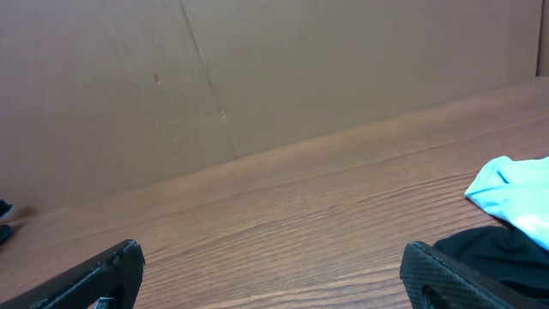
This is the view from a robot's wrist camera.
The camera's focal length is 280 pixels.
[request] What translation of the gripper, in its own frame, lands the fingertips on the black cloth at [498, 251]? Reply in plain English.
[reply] In the end effector's own frame, reaching the black cloth at [498, 251] takes a move of 21.4 cm to the right, 12.2 cm down and 12.9 cm forward.
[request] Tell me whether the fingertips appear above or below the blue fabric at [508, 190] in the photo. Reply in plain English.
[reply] In the photo, the fingertips are below the blue fabric at [508, 190].
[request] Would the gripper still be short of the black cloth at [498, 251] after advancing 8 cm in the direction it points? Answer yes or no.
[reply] Yes
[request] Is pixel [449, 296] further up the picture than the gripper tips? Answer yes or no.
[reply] No.
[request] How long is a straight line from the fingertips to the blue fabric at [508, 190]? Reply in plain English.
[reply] Measured at the fingertips, my distance to the blue fabric at [508, 190] is 34.7 cm.
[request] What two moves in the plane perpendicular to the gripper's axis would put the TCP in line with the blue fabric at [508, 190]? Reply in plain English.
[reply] To line the gripper up with the blue fabric at [508, 190] in its own frame, it should move 26.8 cm to the right and 9.7 cm down.
